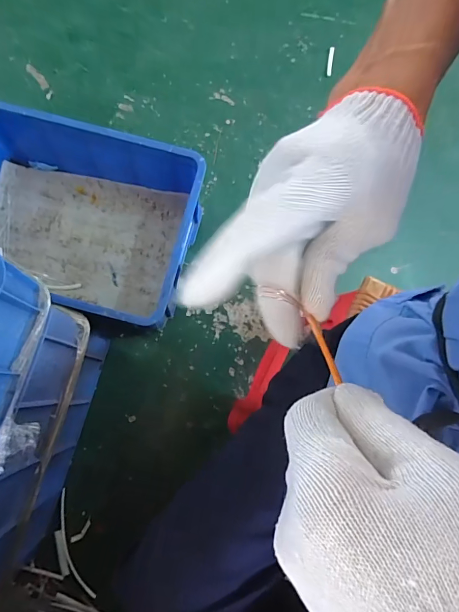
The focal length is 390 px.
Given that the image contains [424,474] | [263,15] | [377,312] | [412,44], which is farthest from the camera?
[263,15]

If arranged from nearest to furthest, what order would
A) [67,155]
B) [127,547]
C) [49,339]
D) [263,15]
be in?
[49,339]
[127,547]
[67,155]
[263,15]

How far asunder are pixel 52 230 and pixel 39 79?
570 mm

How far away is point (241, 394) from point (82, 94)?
107.4cm

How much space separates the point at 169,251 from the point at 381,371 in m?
0.809

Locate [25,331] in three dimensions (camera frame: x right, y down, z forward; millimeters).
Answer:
(-291, 37, 541)

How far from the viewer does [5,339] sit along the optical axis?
0.508 metres

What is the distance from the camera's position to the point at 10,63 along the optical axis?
1.314m

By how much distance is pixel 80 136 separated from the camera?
3.163 feet

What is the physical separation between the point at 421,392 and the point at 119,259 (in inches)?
35.84

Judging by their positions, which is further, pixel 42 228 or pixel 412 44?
pixel 42 228

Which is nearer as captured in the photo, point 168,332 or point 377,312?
point 377,312

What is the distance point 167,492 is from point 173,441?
4.93 inches

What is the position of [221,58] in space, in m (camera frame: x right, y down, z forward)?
(-0.032, -0.834, 1.340)

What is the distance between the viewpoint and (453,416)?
0.354 m

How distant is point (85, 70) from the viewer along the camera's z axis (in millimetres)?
1286

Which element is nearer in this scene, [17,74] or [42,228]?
[42,228]

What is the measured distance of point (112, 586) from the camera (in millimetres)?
909

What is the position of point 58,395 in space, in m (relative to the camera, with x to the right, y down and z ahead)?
(-0.348, 0.182, 0.776)

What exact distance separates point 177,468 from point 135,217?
704 mm

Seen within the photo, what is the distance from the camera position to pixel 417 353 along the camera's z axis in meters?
0.397

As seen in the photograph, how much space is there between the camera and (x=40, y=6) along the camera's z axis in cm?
146.7

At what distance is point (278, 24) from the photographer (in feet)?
4.901
